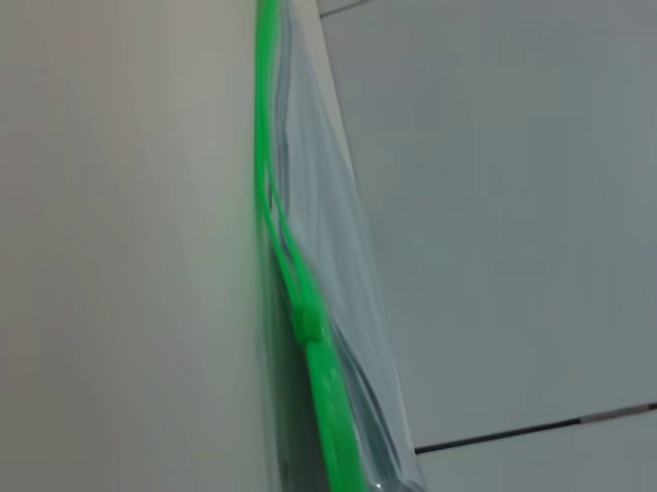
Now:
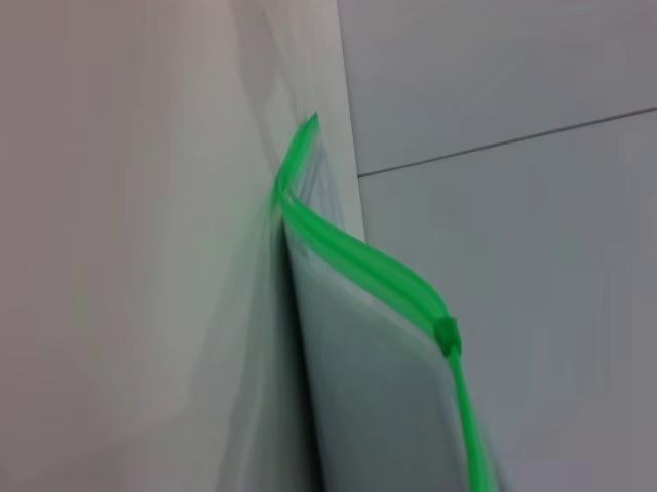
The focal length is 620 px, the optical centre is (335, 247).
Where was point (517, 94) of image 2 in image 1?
out of view
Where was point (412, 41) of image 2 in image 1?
out of view
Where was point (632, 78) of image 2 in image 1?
out of view
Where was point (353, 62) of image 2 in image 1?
out of view
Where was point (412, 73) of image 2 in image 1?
out of view
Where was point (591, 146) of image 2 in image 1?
out of view
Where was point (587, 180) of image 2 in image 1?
out of view
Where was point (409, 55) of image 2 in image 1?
out of view
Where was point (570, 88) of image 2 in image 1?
out of view
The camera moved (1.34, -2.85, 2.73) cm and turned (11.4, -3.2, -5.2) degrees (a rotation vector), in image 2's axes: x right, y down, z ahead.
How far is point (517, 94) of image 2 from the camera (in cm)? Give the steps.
In image 1: out of view, so can't triangulate
Depth ≈ 53.8 cm
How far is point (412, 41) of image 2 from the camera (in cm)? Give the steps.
In image 1: out of view, so can't triangulate
Depth ≈ 57.5 cm
